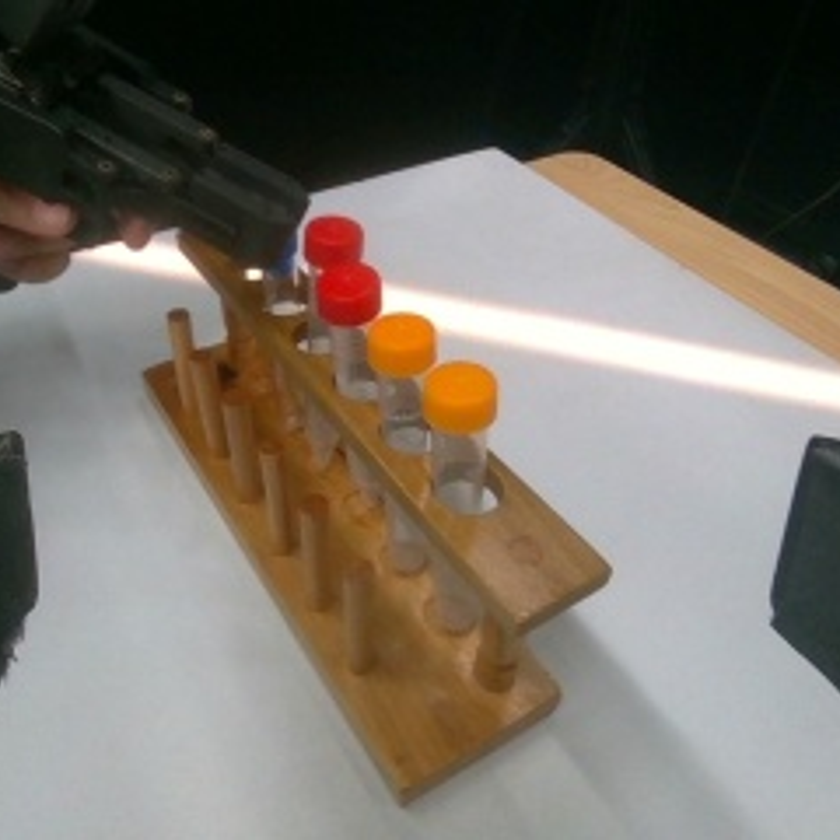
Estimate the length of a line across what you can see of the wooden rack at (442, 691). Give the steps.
Actual span ~ 19.7 cm
Edge pixels: (255, 282), (527, 723)
Span in the image = sqrt((527 - 255)**2 + (723 - 282)**2) = 518 px
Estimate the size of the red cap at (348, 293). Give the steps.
Actual span ~ 1.9 cm
Edge pixels: (348, 264), (348, 323)
Span in the image = 323 - 264 = 59 px
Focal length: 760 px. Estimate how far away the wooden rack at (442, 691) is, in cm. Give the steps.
Distance from the camera = focal length * actual span / span in the image = 760 * 19.7 / 518 = 28.9 cm
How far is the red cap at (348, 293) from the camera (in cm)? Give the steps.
Distance from the camera = focal length * actual span / span in the image = 760 * 1.9 / 59 = 24.5 cm
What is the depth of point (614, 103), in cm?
144.3
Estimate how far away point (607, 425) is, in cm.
37.9
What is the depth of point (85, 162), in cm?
25.0
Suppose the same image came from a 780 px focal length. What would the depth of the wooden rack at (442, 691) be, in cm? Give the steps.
Distance from the camera = focal length * actual span / span in the image = 780 * 19.7 / 518 = 29.7 cm
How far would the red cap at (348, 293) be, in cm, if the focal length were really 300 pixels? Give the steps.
Distance from the camera = focal length * actual span / span in the image = 300 * 1.9 / 59 = 9.7 cm
